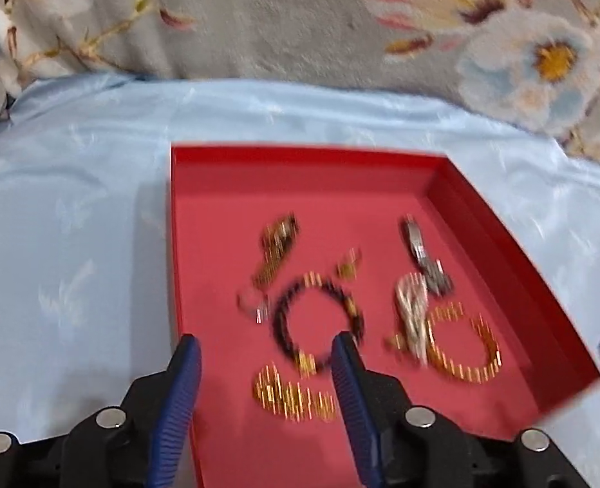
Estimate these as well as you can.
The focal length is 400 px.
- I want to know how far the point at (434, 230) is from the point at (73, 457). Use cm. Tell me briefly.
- ~32.5 cm
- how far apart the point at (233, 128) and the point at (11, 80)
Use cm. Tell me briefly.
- My estimate is 31.8 cm.
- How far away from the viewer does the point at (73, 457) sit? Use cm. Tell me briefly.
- The depth is 5.8 cm.
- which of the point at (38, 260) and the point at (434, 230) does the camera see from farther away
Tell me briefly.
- The point at (434, 230) sits farther back.
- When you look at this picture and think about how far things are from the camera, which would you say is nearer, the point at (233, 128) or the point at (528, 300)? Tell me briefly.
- The point at (528, 300) is nearer the lens.
